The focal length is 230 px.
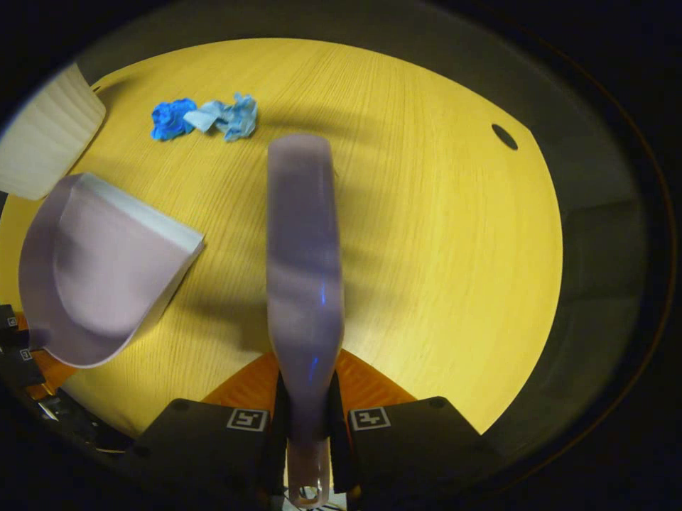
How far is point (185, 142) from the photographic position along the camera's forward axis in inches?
5.45

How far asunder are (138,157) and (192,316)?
0.176 m

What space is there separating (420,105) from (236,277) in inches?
10.76

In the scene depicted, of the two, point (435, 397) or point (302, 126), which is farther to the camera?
point (302, 126)

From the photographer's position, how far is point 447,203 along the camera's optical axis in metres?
0.173

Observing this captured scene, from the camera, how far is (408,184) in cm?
16.8

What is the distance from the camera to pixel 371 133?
170mm

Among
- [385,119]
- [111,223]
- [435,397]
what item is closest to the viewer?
[435,397]

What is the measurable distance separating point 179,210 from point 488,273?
0.851ft

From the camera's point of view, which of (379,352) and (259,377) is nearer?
(259,377)

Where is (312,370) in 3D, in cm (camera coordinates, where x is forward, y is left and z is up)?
(8.7, 1.1, -5.7)

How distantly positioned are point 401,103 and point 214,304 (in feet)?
0.913

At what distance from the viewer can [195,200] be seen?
135 mm

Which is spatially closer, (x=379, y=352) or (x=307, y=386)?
(x=307, y=386)

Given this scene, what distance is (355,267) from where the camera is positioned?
0.490 feet

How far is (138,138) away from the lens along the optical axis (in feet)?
0.421

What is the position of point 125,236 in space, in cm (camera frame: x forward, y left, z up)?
(11.9, 16.8, 1.9)

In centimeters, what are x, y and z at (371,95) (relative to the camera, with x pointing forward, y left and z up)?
(18.2, -4.3, 19.0)

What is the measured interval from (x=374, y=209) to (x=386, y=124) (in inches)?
4.09

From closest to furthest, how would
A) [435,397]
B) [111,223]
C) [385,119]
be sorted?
[435,397] < [111,223] < [385,119]

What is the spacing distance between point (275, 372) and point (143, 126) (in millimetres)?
287

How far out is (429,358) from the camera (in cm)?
15.2

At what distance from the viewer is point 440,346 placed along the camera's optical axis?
6.10 inches
